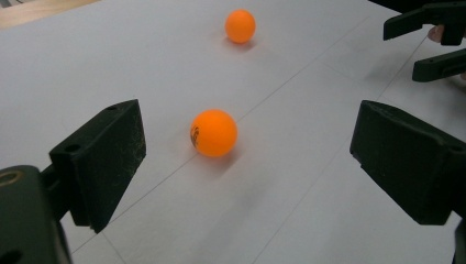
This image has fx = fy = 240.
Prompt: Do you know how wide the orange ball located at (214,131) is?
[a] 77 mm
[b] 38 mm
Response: [b] 38 mm

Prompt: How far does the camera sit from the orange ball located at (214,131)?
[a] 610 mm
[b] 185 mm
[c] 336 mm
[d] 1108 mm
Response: [b] 185 mm

